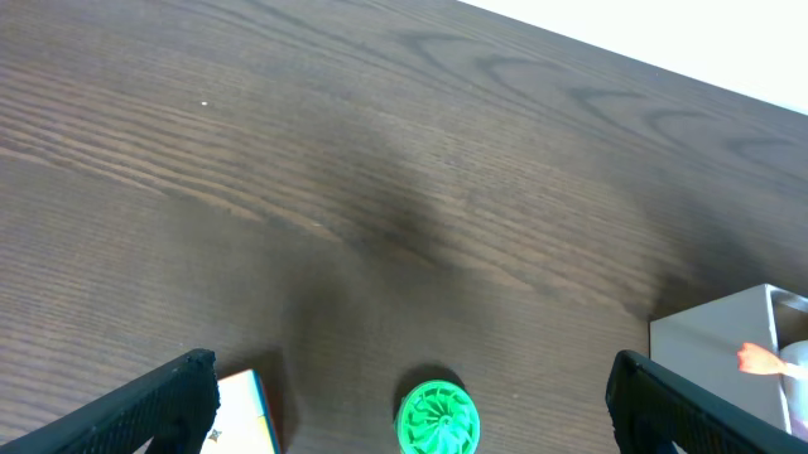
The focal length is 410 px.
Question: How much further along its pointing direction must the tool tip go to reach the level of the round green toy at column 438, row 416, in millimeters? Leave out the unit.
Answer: 104

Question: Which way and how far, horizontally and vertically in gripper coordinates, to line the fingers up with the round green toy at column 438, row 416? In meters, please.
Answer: 0.020 right; 0.143 down

